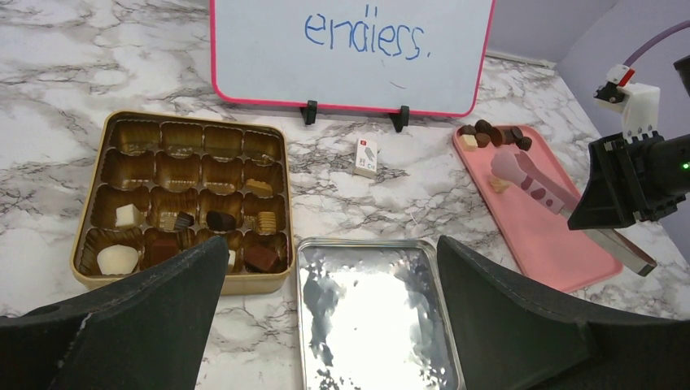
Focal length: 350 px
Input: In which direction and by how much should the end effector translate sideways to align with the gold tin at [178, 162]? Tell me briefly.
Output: Just about 6.7 inches left.
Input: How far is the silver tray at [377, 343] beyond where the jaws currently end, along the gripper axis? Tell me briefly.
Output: 1.7 inches.
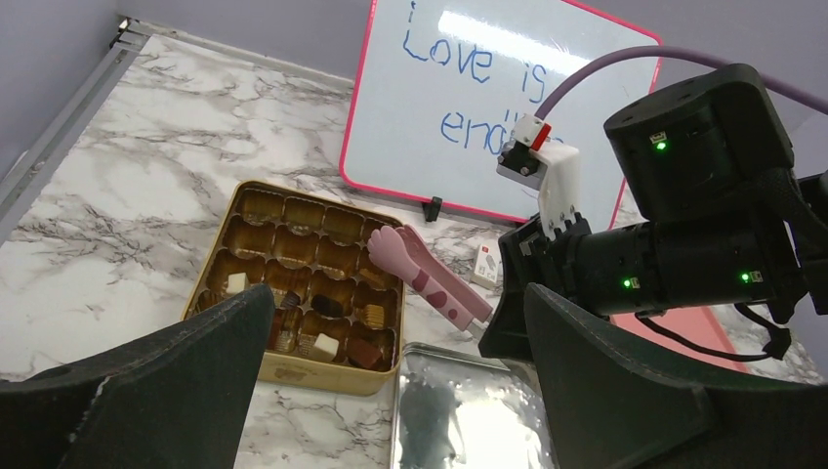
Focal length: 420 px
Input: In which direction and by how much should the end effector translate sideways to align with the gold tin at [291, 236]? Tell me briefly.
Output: Just about 4.6 inches left.
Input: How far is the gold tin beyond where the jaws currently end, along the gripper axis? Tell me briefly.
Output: 7.6 inches.
